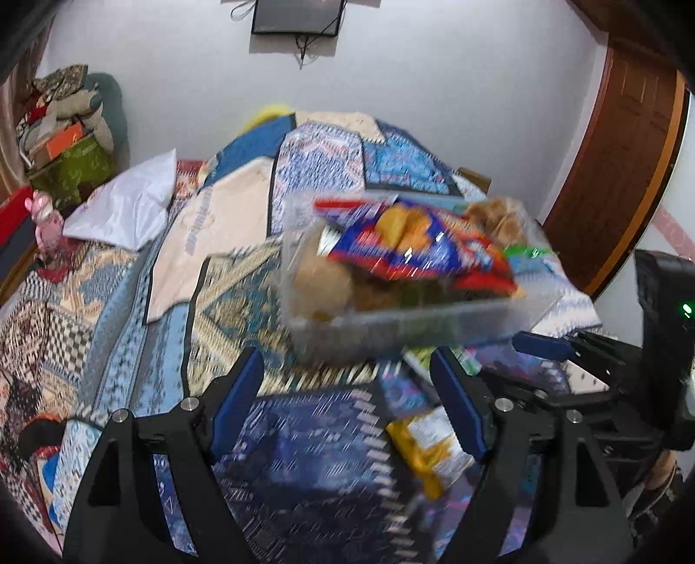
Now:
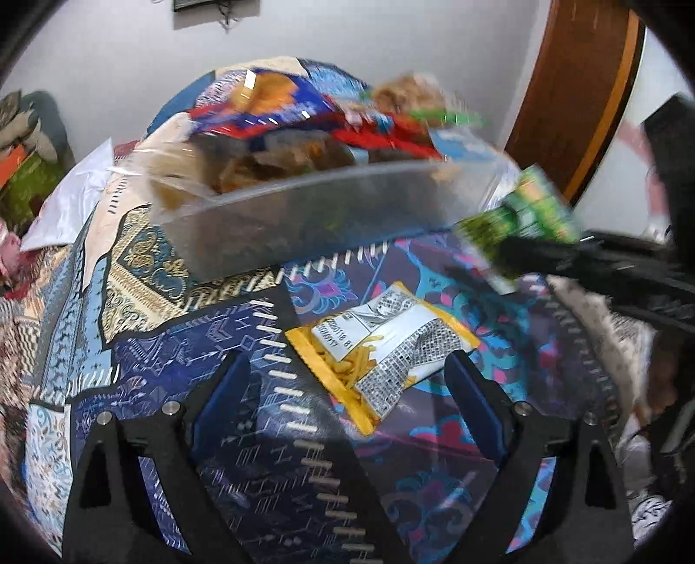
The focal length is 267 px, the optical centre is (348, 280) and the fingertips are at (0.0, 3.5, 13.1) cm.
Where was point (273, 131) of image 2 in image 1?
[413, 273]
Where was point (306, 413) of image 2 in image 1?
[393, 483]
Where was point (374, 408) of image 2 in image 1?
[442, 482]
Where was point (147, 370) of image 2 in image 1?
[247, 434]
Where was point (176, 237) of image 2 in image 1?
[303, 335]
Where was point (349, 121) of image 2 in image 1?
[464, 266]
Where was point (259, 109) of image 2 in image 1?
[403, 246]
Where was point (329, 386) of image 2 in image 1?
[411, 465]
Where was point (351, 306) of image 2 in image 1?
[435, 407]
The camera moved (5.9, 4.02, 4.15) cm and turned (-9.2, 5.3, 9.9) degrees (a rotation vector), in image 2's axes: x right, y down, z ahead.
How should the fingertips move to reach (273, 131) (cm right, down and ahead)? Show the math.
Match in image 1: (413, 273)
Lens distortion: too large to triangulate
Estimated depth ~ 11.4 cm
Right of the camera ~ -3.7 cm
Down from the camera ~ -7.4 cm
From the fingertips = (right, down, depth) - fingertips = (-3.7, -7.4, 11.4) - (0.0, 3.5, 13.1) = (-3.7, -10.9, -1.7) cm
Between the fingers? no
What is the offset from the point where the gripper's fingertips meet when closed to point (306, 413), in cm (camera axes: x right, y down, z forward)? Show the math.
Match in image 1: (393, 483)
Lens distortion: too large to triangulate
Estimated depth ~ 12.2 cm
Right of the camera ~ -2.1 cm
Down from the camera ~ 6.7 cm
From the fingertips = (right, down, depth) - fingertips = (-2.1, 6.7, 12.2) - (0.0, 3.5, 13.1) = (-2.1, 3.2, -0.9) cm
Between the fingers? no
